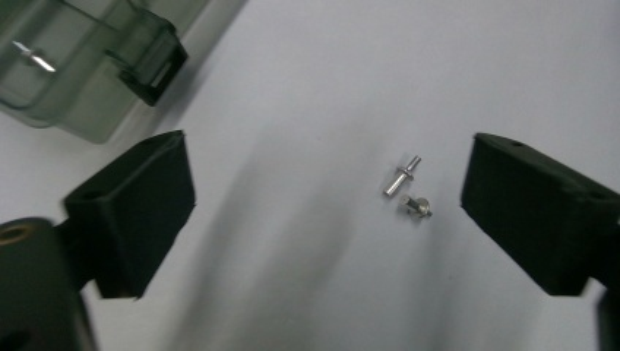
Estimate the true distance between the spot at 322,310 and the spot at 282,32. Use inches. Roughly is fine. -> 5 in
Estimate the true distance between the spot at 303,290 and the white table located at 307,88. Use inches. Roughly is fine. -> 3 in
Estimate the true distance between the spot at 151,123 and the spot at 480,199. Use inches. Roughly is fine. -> 5 in
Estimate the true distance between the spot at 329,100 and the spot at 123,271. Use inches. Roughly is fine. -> 4 in
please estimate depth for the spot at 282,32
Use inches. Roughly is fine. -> 6 in
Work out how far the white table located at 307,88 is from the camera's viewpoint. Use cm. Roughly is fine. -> 14 cm
